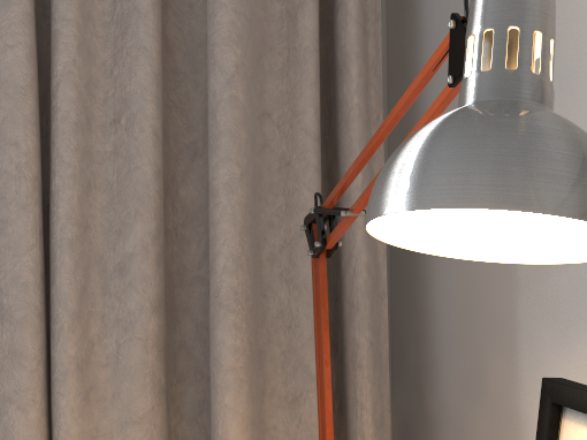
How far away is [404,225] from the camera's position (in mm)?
714

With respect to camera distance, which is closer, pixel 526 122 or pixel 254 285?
pixel 526 122

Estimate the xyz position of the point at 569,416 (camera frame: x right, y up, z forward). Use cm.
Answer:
(22, -15, 81)

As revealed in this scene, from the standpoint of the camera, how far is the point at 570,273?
0.97 metres

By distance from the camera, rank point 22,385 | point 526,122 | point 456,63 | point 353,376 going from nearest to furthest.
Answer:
1. point 526,122
2. point 456,63
3. point 22,385
4. point 353,376

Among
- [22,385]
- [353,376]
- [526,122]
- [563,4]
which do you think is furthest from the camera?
[353,376]

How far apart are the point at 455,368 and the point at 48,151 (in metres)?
0.55

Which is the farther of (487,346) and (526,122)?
(487,346)

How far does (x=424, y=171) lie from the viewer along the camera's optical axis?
599 millimetres

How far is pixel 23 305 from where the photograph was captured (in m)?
1.13

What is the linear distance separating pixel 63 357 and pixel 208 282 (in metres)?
0.21

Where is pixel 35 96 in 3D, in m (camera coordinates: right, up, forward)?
(-0.29, 0.14, 1.15)

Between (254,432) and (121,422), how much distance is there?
0.51ft

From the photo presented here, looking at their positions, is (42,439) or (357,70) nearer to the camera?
(42,439)

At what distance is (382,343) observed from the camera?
125 centimetres

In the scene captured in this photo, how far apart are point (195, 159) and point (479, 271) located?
37cm

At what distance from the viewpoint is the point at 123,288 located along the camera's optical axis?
3.89 feet

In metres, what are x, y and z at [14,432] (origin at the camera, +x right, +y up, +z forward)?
(-0.31, -0.24, 1.13)

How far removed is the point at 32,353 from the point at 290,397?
31cm

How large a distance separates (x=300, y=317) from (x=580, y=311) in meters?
0.38

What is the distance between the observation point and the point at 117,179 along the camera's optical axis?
1.20m

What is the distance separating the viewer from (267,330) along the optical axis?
1.23m

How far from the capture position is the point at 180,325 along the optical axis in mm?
1262
